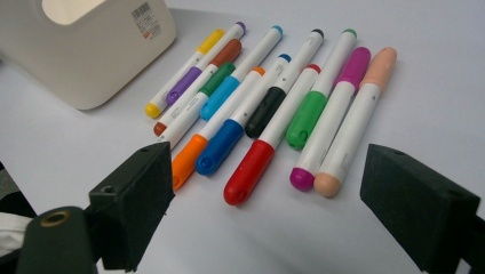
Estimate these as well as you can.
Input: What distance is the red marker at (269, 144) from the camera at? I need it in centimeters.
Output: 17.5 cm.
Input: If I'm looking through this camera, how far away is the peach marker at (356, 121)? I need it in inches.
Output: 6.6 in.
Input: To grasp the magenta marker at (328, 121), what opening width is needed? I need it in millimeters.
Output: 13 mm.
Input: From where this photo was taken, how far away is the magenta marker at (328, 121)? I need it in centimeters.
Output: 17.4 cm.
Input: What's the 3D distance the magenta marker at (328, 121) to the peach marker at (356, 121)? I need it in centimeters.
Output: 1.8 cm.
